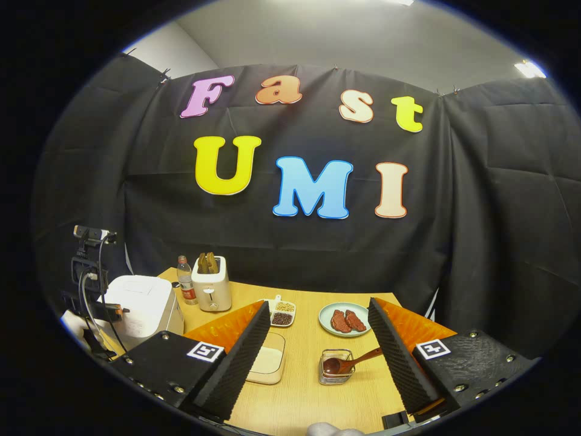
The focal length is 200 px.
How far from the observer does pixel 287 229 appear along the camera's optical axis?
86.2cm

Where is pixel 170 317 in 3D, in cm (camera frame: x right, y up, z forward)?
(-31.6, -27.6, 36.4)

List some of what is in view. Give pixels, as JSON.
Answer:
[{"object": "wire chopstick holder", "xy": [335, 369]}, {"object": "cooker", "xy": [137, 308]}]

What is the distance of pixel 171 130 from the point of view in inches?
31.30

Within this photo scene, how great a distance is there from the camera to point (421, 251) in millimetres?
784

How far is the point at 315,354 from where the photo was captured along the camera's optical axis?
1.368 ft

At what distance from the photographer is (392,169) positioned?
796mm

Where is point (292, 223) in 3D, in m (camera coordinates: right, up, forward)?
(0.006, -0.026, 0.858)

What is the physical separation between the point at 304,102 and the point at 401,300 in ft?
4.02

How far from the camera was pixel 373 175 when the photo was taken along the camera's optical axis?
81.4cm

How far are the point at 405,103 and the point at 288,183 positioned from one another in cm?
82.8

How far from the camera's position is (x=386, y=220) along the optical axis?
82.6 cm

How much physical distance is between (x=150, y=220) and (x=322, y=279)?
977 mm

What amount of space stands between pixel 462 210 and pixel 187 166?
52.48 inches

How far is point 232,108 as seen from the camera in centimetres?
79.0
